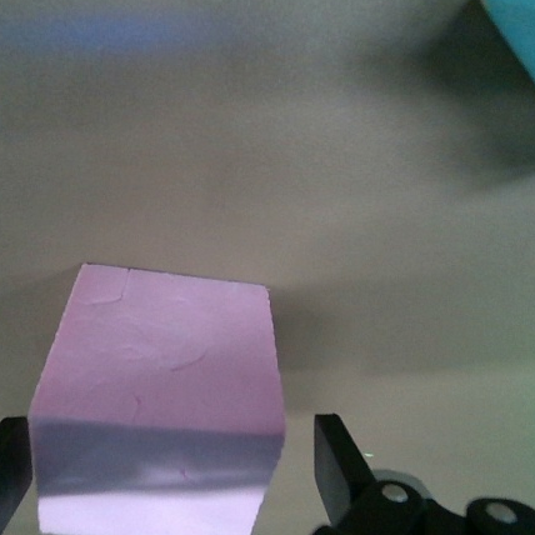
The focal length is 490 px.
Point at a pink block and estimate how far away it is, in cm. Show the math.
Pixel: (156, 414)
Endpoints: (34, 396), (283, 418)
Span in the image = √((283 - 34)² + (418 - 396)²) = 250 px
Actual span ≈ 6.1 cm
Distance from the camera = focal length × actual span / span in the image = 490 × 6.1 / 250 = 12.0 cm
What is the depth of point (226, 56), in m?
0.12
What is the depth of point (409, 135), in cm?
13.6
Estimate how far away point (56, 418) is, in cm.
11.2
